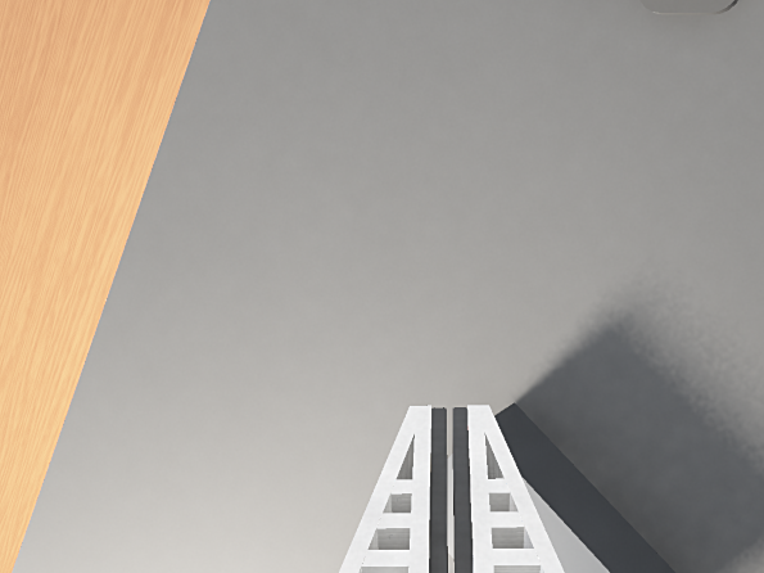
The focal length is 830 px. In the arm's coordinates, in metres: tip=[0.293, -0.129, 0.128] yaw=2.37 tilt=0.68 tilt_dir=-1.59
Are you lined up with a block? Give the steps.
Block: pixel (568, 506)
Where the gripper would land, going straight down: (596, 341)
Offset right in the picture ~ 0.000 m
Offset up in the picture ~ -0.034 m
Picture right, in the arm's axes = (cos(yaw), sin(yaw)) = (cos(2.37), sin(2.37)) = (-0.717, 0.697)
Picture up, in the arm's axes = (-sin(yaw), cos(yaw)) = (-0.697, -0.717)
Move = offset right * picture right + offset up * picture up = 0.000 * (-0.717, 0.697) + (-0.034) * (-0.697, -0.717) = (0.024, 0.024) m
New position = tip + move = (0.293, -0.129) + (0.024, 0.024) = (0.317, -0.105) m
Distance to move = sqrt(0.024**2 + 0.024**2) = 0.034 m
Lined up (within 0.02 m)? 0.034 >= 0.02, so no
